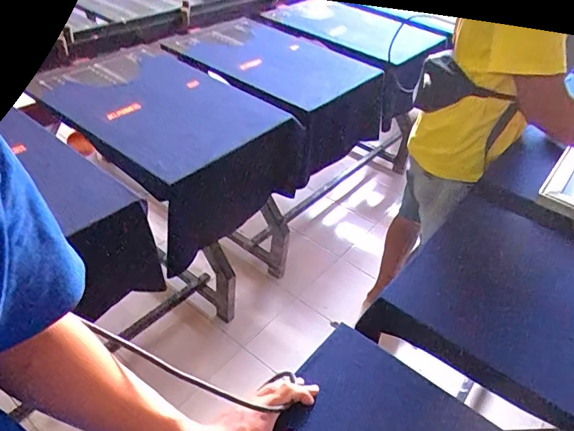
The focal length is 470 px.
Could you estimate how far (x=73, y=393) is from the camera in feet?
1.496

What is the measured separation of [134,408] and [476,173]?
995 mm

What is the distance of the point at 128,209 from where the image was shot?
97.0 cm

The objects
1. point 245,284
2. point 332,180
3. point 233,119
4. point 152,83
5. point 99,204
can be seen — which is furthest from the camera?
point 332,180

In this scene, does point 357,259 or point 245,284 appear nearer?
point 245,284

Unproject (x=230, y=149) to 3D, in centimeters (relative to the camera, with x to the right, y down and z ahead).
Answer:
(-14.5, -16.8, 119.0)

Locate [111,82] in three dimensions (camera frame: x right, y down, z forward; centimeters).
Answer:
(-52.7, -39.9, 139.9)

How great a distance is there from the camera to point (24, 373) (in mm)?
437

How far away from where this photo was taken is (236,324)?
6.108 ft

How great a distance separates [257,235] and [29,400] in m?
1.757

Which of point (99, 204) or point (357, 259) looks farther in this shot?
point (357, 259)

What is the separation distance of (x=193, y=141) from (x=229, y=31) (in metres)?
0.920

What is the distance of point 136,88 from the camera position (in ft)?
4.521

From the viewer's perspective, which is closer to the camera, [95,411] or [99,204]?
[95,411]

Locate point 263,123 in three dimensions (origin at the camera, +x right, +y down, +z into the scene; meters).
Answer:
(-0.060, -0.240, 1.217)

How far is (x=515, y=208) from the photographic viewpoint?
3.412ft

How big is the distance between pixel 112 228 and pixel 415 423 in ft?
2.332

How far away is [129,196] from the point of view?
0.962 m

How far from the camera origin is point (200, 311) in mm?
1884

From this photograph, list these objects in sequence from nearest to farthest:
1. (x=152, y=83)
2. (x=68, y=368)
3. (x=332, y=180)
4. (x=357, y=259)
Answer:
1. (x=68, y=368)
2. (x=152, y=83)
3. (x=357, y=259)
4. (x=332, y=180)

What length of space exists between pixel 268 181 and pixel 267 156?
2.61 inches

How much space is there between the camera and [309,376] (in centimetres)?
64.7

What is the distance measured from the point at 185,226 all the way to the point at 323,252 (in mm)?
1154
